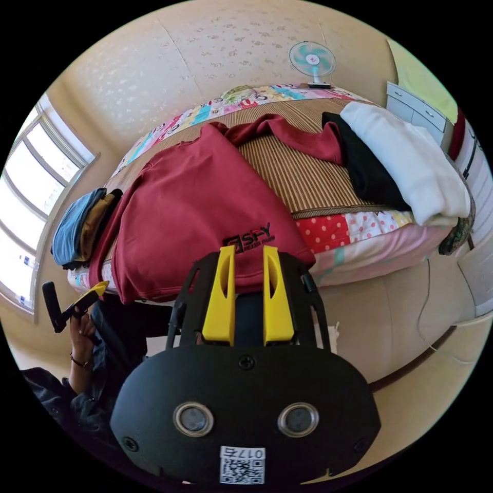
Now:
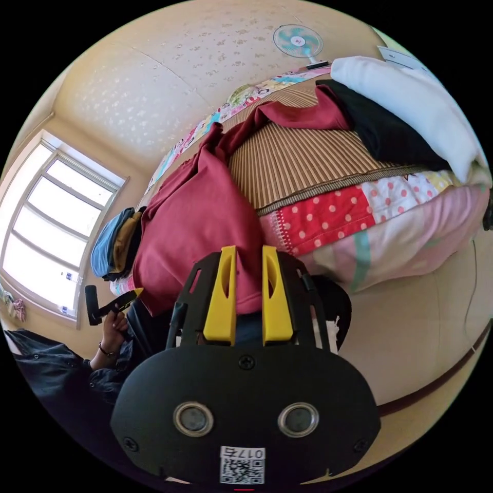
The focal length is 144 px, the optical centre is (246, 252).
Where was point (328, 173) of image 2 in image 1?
[323, 200]
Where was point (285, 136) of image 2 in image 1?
[286, 155]
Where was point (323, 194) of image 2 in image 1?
[318, 217]
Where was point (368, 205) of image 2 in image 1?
[348, 230]
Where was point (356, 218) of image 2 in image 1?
[338, 237]
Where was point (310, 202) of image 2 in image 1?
[309, 221]
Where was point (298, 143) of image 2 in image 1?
[297, 164]
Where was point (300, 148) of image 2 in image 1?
[299, 171]
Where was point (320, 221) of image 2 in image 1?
[314, 236]
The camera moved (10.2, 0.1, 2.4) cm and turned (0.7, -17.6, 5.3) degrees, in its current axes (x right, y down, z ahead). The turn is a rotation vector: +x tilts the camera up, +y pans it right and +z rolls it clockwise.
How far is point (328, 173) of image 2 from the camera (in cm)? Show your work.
Same point in image 1: (323, 200)
Lens distortion: too large to triangulate
Depth ≈ 20.6 cm
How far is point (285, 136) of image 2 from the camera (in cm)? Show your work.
Same point in image 1: (286, 155)
Lens distortion: too large to triangulate
Depth ≈ 31.7 cm
